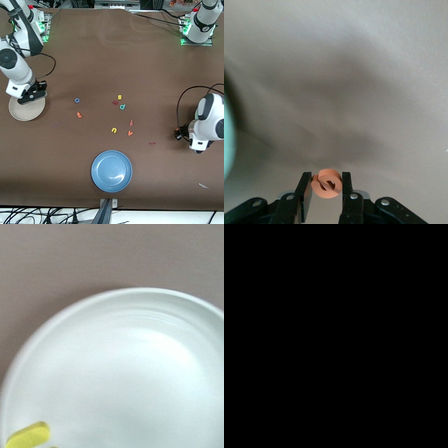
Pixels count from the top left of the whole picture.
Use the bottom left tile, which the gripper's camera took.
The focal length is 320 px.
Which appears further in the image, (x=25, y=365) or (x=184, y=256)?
(x=184, y=256)

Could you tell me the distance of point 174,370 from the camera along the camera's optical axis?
0.26 m

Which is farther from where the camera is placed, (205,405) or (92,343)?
(205,405)

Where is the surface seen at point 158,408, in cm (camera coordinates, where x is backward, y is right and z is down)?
(-26.2, 3.6, 5.7)

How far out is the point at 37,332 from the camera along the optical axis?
0.24 metres

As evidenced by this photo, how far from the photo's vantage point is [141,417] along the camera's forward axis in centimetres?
26.0

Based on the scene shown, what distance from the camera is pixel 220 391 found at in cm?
26.6

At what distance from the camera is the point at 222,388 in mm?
265

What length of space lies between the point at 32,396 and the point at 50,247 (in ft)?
0.36

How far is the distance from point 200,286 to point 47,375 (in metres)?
0.13

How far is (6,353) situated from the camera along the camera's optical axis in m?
0.23

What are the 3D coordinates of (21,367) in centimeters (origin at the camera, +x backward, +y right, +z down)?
(-21.5, -6.2, 2.2)

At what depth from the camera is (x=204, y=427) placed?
27.1cm

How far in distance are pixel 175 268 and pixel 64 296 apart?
0.276 ft

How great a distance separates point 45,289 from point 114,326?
0.188 feet

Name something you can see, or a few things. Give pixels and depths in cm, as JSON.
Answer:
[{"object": "beige plate", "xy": [142, 404], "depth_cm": 25.8}]

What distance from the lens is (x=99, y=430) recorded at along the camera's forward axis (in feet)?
0.83

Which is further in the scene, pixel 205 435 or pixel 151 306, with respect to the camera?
pixel 205 435
